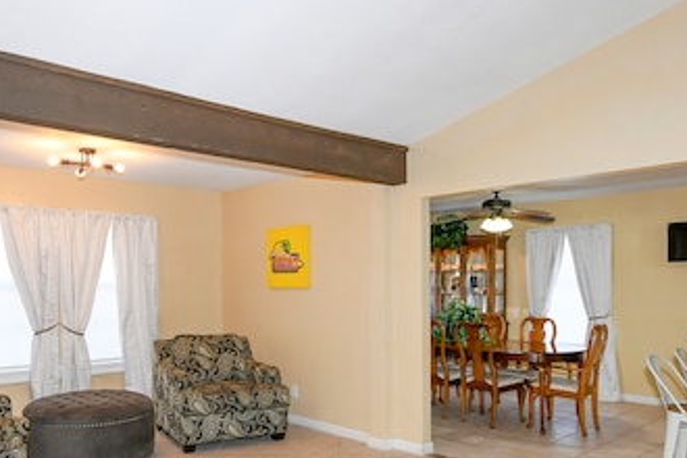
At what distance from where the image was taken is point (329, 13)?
302 cm

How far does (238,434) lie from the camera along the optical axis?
4.64 meters

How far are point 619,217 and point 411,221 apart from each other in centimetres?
348

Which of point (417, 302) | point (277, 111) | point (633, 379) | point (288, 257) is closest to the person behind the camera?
point (277, 111)

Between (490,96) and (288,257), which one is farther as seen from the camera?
(288,257)

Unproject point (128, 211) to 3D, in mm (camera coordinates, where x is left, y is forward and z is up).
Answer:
(2237, 5732, 167)

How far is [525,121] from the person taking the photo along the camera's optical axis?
4141 millimetres

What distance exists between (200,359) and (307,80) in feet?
9.56

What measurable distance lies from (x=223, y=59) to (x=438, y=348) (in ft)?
13.4

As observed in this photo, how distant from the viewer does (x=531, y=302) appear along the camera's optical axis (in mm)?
7724

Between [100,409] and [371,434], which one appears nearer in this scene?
[100,409]

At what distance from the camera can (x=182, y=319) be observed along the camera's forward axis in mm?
6104

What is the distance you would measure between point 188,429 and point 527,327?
16.5 ft

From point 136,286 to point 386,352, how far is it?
8.68 ft

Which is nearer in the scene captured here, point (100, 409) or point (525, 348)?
point (100, 409)

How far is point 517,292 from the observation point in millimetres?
7981

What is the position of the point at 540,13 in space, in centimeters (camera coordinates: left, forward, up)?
(-106, 340, 116)

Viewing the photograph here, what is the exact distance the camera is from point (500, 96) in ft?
14.0

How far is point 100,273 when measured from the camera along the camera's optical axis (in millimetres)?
5482

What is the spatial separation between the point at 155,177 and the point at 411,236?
8.55 feet

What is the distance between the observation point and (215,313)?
642 centimetres

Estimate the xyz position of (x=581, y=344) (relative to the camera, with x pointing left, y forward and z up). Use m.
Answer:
(-2.95, 7.36, -1.49)

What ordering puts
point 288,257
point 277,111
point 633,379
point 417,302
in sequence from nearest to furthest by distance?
point 277,111
point 417,302
point 288,257
point 633,379
